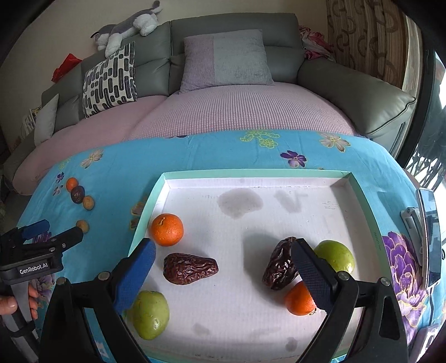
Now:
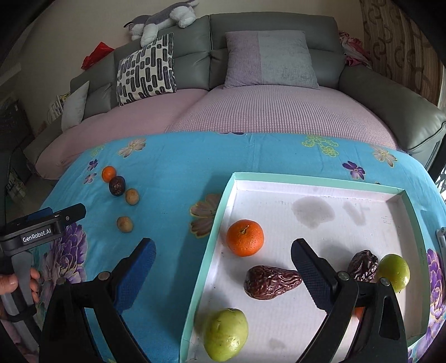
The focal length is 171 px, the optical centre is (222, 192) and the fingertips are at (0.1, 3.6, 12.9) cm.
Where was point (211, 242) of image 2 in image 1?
[137, 235]
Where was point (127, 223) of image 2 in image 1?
[83, 225]
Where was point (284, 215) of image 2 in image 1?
[210, 207]
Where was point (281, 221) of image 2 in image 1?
[206, 213]
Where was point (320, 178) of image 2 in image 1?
[249, 169]
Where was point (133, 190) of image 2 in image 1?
[89, 196]
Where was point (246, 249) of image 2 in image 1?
[164, 238]
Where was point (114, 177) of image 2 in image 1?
[75, 187]
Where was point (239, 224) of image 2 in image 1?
[159, 217]
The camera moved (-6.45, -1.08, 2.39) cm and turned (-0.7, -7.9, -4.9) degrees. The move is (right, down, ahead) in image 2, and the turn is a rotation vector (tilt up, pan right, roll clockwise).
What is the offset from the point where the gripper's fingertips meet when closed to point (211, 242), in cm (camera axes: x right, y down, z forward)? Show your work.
Match in image 1: (137, 235)
Lens distortion: too large to triangulate
Estimated depth ≈ 16.6 cm
Right of the camera ≈ -1.0 cm
Down from the camera ≈ 5.0 cm
Offset = (right, down, depth) - fingertips = (-1.0, 5.0, 16.6) - (0.1, 3.6, 12.9) = (-1.1, 1.4, 3.7) cm
Between the fingers? no
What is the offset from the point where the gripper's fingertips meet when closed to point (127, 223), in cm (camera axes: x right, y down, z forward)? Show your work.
Match in image 1: (83, 225)
Lens distortion: too large to triangulate
Estimated depth ≈ 21.3 cm
Right of the camera ≈ -13.5 cm
Down from the camera ≈ 4.5 cm
Offset = (right, down, depth) - fingertips = (-13.5, 4.5, 21.3) - (0.1, 3.6, 12.9) = (-13.6, 0.9, 8.4) cm
Between the fingers? no
